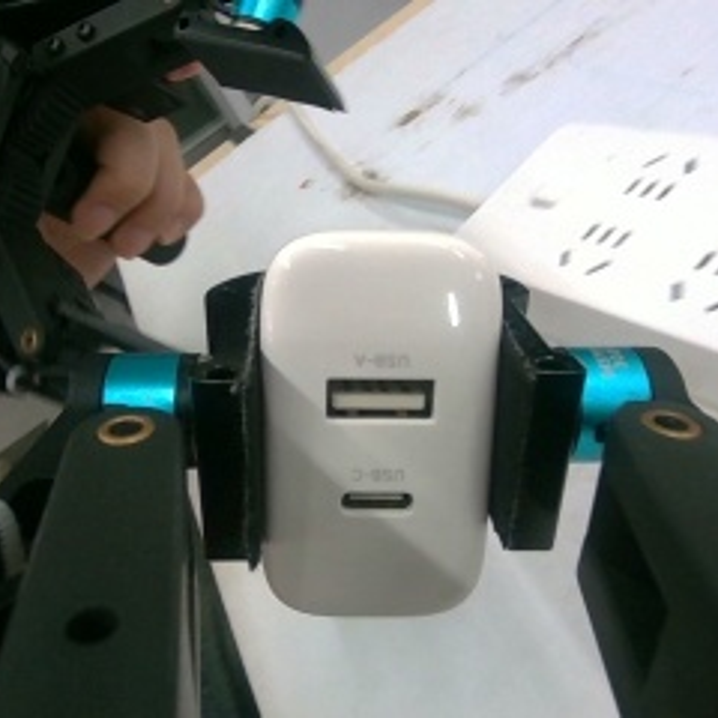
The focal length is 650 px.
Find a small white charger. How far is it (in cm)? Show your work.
Position in the image: (381, 300)
Opposite edges: (381, 234), (381, 614)
Span in the image = 614 − 234 = 380 px
True span ≈ 6.0 cm
Distance from the camera = focal length × true span / span in the image = 650 × 6.0 / 380 = 10.3 cm
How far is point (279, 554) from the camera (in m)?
0.103
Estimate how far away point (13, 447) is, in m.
1.870
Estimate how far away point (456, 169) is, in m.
0.359
